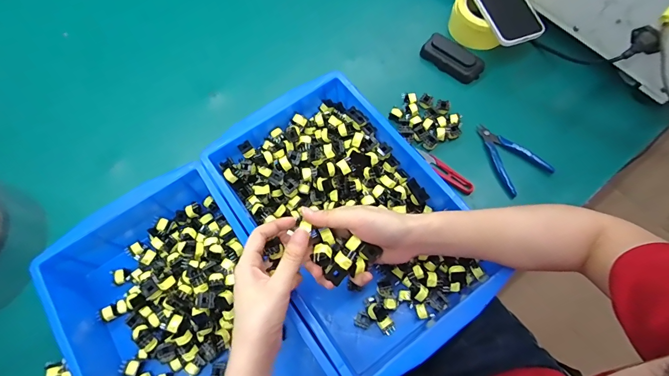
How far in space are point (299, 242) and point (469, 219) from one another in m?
0.178

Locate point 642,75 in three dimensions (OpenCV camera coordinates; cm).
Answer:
(46.0, -16.7, 53.3)

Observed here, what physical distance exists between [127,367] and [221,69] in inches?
21.72

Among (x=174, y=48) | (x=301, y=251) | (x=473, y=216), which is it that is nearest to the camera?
(x=301, y=251)

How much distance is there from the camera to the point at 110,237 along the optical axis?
1.590 ft

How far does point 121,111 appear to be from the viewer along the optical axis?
0.688 meters

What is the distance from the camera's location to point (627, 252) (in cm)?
33.3

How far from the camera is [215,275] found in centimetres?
42.4

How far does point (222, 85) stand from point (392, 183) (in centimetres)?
45.8

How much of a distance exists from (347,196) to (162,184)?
0.243 m

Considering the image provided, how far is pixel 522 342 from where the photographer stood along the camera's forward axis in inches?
22.78

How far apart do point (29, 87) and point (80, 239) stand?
0.350 meters

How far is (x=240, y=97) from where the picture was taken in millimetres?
739

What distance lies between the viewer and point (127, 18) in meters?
0.684

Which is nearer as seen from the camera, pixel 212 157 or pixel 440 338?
pixel 440 338

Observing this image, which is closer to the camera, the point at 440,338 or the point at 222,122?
the point at 440,338

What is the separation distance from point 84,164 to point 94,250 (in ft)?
0.759

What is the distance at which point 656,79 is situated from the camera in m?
0.520

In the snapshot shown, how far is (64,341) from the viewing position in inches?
15.58

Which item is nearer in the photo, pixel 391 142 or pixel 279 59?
pixel 391 142

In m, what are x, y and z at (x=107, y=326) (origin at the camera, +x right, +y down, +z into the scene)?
(-0.297, 0.182, 0.469)

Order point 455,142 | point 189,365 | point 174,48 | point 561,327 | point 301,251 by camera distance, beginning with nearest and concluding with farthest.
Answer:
point 301,251
point 189,365
point 455,142
point 561,327
point 174,48

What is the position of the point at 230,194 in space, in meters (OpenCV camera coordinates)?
(-0.132, 0.008, 0.455)
